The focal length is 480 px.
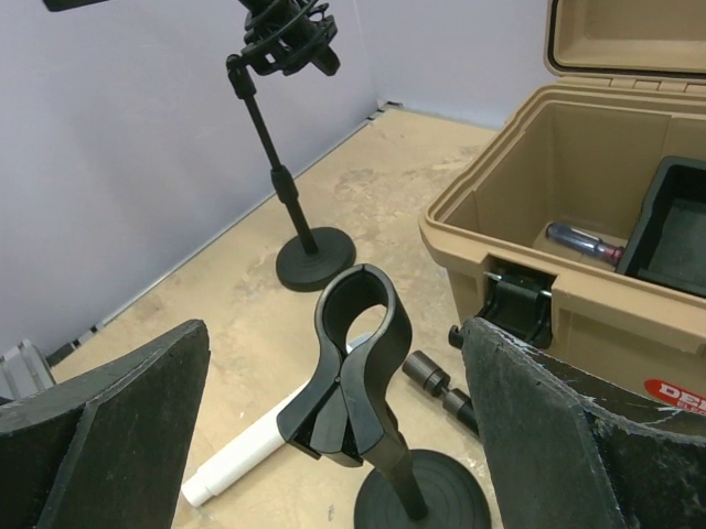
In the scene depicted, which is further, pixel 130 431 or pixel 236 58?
pixel 236 58

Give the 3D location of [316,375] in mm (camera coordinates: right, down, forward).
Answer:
(-18, 53, 230)

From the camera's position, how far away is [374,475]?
41.2 centimetres

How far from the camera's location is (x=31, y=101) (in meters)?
0.57

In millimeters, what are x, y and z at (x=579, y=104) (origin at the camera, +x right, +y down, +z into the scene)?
(213, -151, 458)

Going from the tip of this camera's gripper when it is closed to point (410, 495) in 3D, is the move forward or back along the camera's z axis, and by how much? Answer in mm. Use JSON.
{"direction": "forward", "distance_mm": 196}

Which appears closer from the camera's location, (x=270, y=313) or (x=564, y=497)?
(x=564, y=497)

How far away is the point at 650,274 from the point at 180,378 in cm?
43.0

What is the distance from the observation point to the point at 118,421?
0.295 feet

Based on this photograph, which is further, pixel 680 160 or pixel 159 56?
pixel 159 56

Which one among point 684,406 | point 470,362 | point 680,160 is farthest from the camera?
point 680,160

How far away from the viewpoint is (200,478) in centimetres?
43.2

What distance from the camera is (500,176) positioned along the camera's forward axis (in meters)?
0.44

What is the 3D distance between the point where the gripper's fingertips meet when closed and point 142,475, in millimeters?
63

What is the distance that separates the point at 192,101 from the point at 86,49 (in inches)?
6.05

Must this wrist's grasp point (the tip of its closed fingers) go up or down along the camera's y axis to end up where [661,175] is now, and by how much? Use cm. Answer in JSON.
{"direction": "up", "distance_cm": 10.5}

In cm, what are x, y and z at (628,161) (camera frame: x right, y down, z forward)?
(26.1, -9.8, 46.3)

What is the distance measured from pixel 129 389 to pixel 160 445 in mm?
22

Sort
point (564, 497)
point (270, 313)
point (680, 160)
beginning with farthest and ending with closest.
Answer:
1. point (270, 313)
2. point (680, 160)
3. point (564, 497)

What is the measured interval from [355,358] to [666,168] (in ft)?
1.16

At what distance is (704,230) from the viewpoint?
42.9 cm

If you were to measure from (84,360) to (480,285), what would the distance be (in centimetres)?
54.2

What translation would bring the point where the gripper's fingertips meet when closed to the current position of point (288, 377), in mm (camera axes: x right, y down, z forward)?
(-64, 96, 376)

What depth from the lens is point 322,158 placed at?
0.84m

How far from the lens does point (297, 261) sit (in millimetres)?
633

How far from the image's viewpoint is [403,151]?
30.82 inches

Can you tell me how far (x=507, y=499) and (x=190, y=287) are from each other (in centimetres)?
62.6
